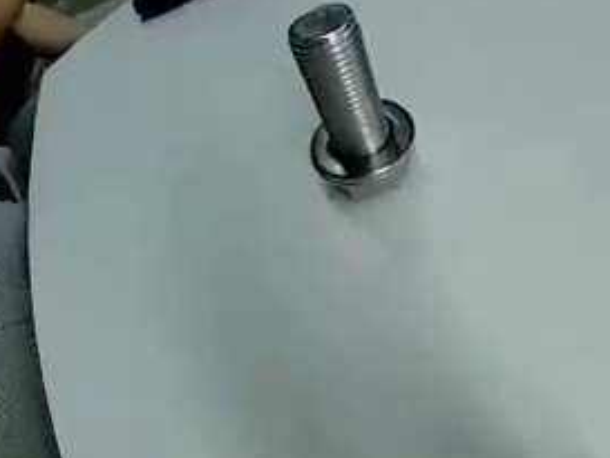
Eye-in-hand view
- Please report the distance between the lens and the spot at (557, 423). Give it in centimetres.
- Approximately 10.9 cm
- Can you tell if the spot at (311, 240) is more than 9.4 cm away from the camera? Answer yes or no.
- Yes
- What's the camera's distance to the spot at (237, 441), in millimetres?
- Approximately 144 mm
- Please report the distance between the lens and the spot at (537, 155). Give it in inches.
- Approximately 6.1 in
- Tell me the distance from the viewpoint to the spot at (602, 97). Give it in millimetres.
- Approximately 158 mm
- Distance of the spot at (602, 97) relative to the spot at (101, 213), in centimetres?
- Approximately 23.4 cm
